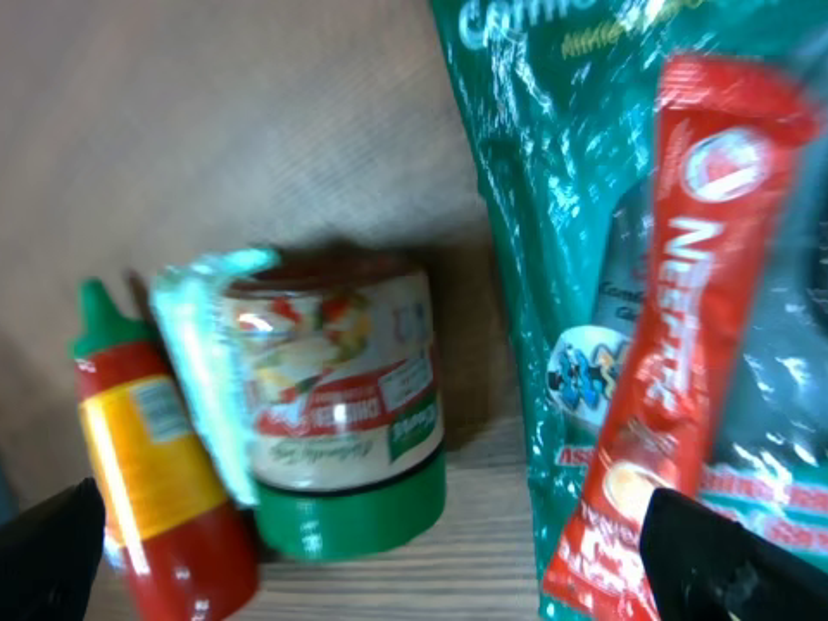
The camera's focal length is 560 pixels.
In the camera's image, would moving the bottle at <180, 545> straight to the right head it toward the orange-and-white packet at <735, 112>?
yes

If a scanner bar swept this photo starting at its right side, which would it pass over sooner, the bottle at <180, 545> or the package at <813, 475>?
the package

To stretch a string straight from the camera to one object, which needs the longer string, the bottle at <180, 545> or the package at <813, 475>?
the bottle

